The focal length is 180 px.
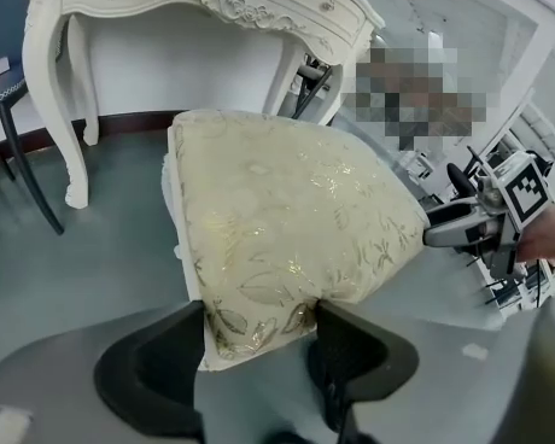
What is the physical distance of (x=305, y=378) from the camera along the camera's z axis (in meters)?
0.415

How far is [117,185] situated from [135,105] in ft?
1.326

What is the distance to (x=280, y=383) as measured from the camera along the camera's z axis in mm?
389

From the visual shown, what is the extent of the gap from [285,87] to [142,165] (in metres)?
0.806

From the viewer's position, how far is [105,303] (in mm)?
324

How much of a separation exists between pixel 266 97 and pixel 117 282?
111.9cm

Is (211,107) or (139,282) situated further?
(211,107)

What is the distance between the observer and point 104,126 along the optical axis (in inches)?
21.59

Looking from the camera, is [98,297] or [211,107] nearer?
[98,297]

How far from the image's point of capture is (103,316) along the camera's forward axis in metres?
0.305

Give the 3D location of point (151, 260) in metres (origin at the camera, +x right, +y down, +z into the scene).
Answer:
(-0.353, 0.110, 0.437)

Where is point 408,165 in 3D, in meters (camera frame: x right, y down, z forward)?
(2.226, -0.930, 2.692)

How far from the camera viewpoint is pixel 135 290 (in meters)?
0.379

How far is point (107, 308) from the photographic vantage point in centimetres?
32.1

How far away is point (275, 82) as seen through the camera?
2.773 feet

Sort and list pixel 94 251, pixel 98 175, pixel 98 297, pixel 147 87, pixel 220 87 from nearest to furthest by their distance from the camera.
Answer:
1. pixel 98 297
2. pixel 94 251
3. pixel 98 175
4. pixel 147 87
5. pixel 220 87

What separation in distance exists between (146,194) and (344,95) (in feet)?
2.788

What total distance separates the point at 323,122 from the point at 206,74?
1.914 ft

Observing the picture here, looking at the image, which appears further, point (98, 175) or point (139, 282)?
point (98, 175)

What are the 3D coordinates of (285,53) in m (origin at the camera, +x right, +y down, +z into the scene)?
(0.059, -0.850, 0.723)

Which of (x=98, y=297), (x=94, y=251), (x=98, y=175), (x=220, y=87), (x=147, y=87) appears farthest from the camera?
(x=220, y=87)

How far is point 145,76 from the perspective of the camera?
0.513 m

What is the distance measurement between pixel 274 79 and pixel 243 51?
0.243m
